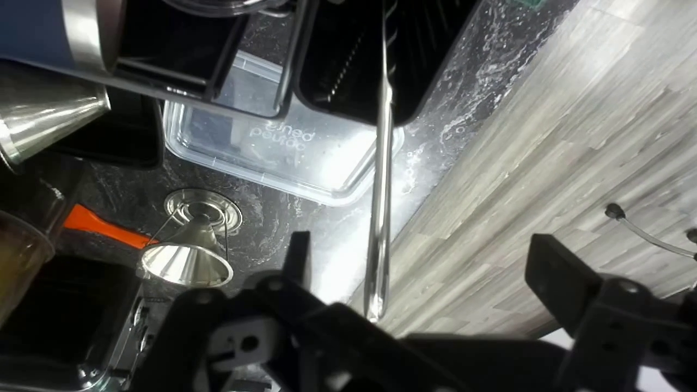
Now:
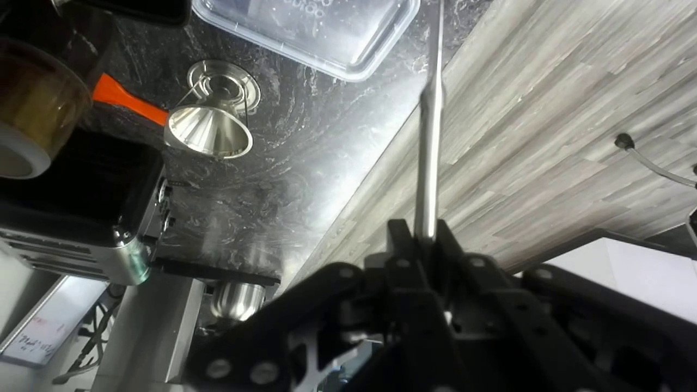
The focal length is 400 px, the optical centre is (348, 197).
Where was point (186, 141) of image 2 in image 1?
[162, 274]
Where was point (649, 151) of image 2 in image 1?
[640, 219]
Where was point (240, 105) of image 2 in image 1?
[221, 228]
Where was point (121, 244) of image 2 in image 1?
[87, 385]
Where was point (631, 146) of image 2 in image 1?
[622, 215]
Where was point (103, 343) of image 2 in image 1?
out of view
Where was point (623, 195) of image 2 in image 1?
[621, 263]
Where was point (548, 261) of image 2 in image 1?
[553, 332]
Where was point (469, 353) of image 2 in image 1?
on the gripper
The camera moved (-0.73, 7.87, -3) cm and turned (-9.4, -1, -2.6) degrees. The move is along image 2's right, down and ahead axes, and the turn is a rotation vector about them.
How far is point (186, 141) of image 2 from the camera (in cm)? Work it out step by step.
Same point in image 1: (162, 274)
Lens distortion: small
Without the rotation = (162, 274) rotated by (9.4, 1, 2.6) degrees = (172, 199)
Parallax in y = 199 − 141 = 58 px
Pixels from centre = 199 − 197 = 2 px
Depth = (focal length × move down − pixels from centre × move ahead) / parallax = (400 × 7.87 − 2 × (-3)) / 58 = (3148 − (-6)) / 58 = 3154 / 58 = 54.4 cm
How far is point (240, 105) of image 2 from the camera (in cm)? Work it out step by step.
Same point in image 1: (221, 228)
Lens distortion: small
Without the rotation = (221, 228) rotated by (9.4, 1, 2.6) degrees = (229, 157)
Parallax in y = 157 − 105 = 52 px
Pixels from centre = 157 − 197 = -40 px
Depth = (focal length × move down − pixels from centre × move ahead) / parallax = (400 × 7.87 − (-40) × (-3)) / 52 = (3148 − 120) / 52 = 3028 / 52 = 58.2 cm
